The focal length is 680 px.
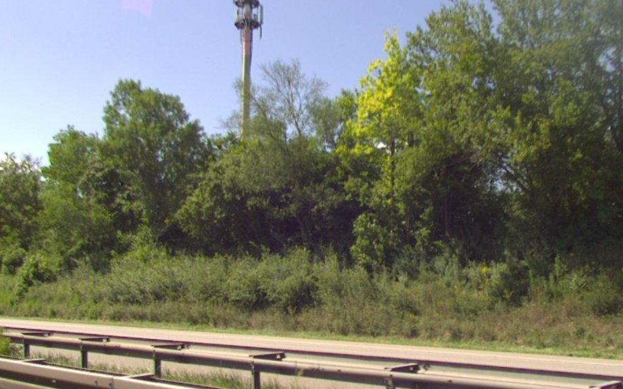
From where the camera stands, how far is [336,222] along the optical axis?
134 feet

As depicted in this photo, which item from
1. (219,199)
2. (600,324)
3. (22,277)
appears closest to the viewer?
(600,324)

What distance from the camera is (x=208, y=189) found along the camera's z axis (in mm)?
45203

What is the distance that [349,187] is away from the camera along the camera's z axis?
41282 millimetres

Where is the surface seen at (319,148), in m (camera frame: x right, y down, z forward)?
(0.55, -3.03, 48.19)

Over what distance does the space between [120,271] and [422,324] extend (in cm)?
2745

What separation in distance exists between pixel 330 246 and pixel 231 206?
26.4ft

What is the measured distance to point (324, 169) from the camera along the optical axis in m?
40.7

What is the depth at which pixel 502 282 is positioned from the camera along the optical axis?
30.5m

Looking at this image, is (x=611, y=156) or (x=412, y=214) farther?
(x=412, y=214)

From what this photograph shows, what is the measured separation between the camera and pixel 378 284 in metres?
32.8

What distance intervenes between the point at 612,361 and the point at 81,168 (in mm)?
51418

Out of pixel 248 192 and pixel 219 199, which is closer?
pixel 248 192

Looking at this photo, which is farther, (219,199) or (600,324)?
(219,199)

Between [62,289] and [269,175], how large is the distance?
24483 mm

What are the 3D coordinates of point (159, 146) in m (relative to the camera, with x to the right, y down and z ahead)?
(-11.49, -3.43, 52.61)

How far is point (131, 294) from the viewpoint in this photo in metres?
45.5

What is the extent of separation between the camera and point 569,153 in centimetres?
2835

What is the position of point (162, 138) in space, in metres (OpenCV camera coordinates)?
(-11.10, -3.97, 52.17)

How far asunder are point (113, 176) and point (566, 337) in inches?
1795

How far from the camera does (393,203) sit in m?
37.3

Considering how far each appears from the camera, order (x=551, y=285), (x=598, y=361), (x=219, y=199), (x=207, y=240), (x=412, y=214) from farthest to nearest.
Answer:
1. (x=207, y=240)
2. (x=219, y=199)
3. (x=412, y=214)
4. (x=551, y=285)
5. (x=598, y=361)

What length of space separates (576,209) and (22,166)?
6538 centimetres
